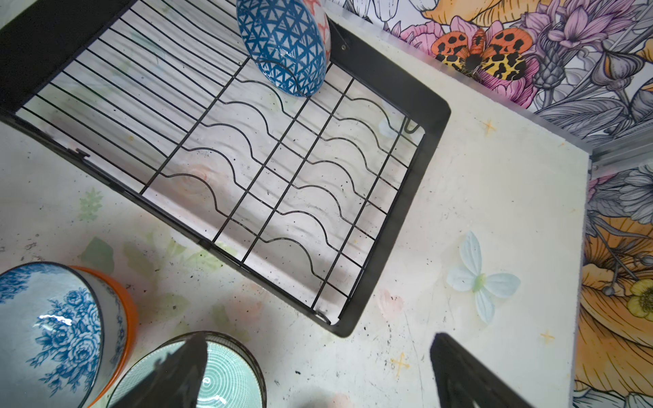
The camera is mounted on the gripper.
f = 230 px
(1) How far forward must the end effector still travel before its fingertips draw even with the white-and-blue floral bowl at (62, 310) in mm?
Solution: ~90 mm
(2) Looking down the gripper's axis, how far ahead of the tips is the dish rack at (284, 179) in mm?
Solution: ~203 mm
(3) What lateral correction lines the TCP up with the blue patterned bowl at (284, 27) in mm?
Solution: 33 mm left
(4) In the wrist camera image, what side-to-side and up-down translation aligns the tool tip with the dish rack at (284, 179) in mm?
Solution: 40 mm left, 1 mm up
(5) Is the white-and-blue floral bowl at (62, 310) further left than the gripper is? (yes/no)
Solution: yes
